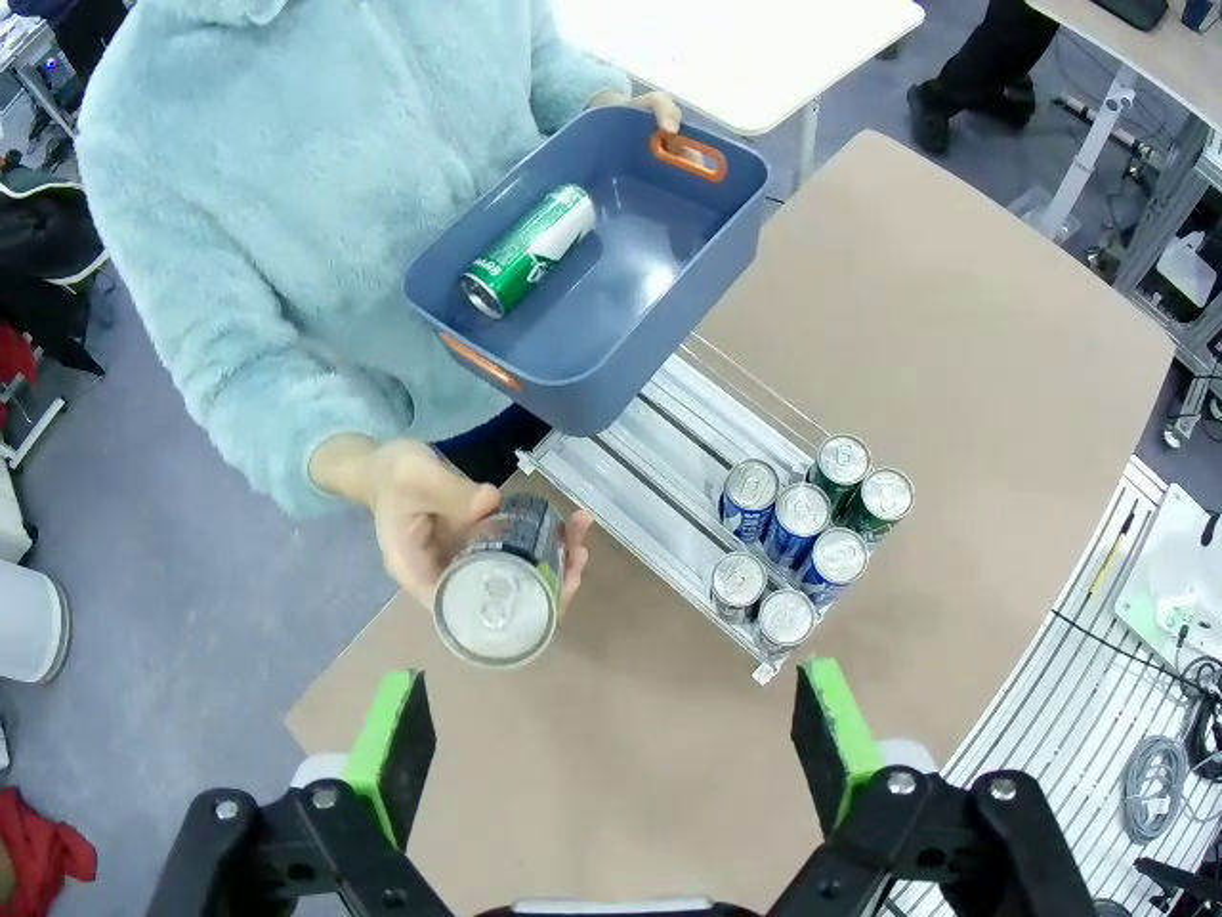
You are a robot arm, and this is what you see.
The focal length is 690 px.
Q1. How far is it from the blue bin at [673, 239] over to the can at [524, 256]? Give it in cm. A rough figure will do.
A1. I get 15 centimeters.

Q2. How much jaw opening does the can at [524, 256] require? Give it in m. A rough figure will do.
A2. Something like 0.05 meters.

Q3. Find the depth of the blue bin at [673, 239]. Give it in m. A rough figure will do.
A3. That's 0.61 meters.

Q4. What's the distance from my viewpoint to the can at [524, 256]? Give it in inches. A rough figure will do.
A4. That's 22 inches.

